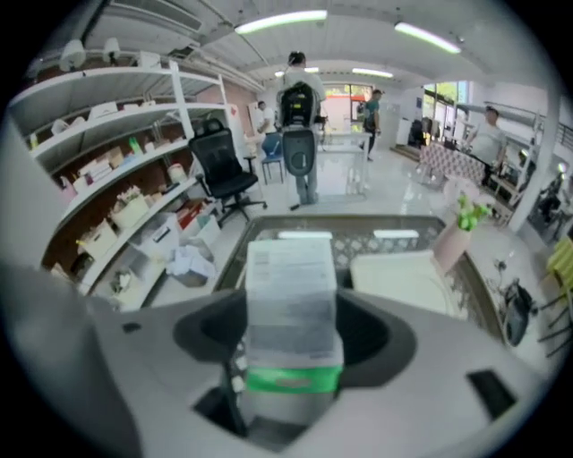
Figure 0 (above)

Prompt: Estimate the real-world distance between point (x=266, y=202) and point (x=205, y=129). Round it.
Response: 1.20 meters

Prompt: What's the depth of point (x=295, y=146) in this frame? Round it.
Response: 1.06 meters

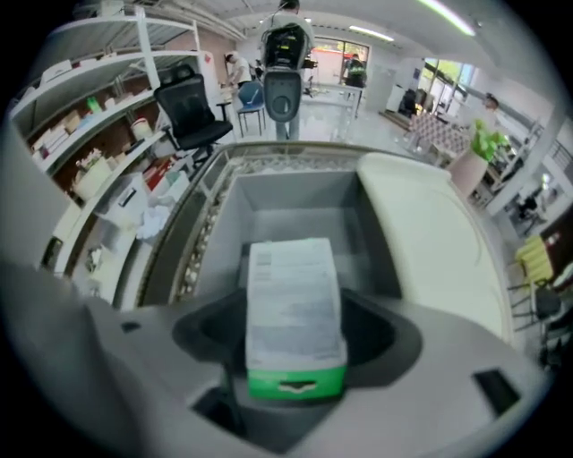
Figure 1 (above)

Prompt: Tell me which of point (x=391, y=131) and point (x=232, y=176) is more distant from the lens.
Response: point (x=391, y=131)

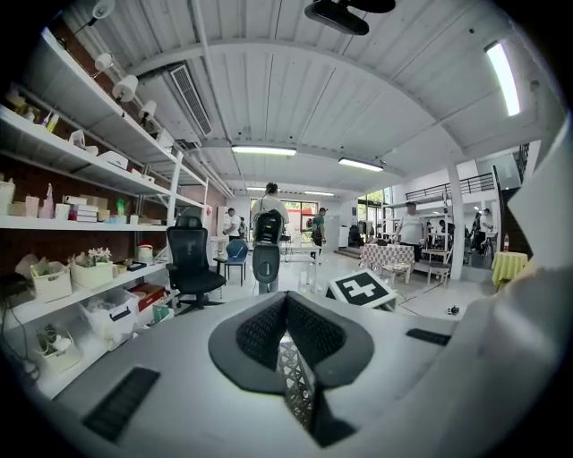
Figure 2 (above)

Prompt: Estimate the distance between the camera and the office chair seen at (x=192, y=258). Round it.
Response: 1.42 meters

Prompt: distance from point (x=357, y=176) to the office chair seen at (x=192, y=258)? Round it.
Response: 4.63 meters

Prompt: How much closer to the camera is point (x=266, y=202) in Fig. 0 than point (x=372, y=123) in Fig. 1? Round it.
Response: 0.82 meters

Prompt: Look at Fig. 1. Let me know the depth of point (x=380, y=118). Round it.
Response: 3.12 meters

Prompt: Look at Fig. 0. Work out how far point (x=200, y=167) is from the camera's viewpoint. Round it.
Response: 1.34 meters

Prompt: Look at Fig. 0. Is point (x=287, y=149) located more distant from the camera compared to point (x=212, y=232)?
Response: no

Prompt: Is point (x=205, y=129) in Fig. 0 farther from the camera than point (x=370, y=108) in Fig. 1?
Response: no

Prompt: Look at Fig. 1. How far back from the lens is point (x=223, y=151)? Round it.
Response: 0.27 meters

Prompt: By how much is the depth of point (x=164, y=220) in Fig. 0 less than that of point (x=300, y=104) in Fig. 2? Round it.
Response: 0.70 meters

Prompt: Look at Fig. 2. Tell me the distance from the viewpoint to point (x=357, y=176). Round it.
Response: 3.86 meters

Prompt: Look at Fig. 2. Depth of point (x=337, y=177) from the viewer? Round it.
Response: 4.10 meters

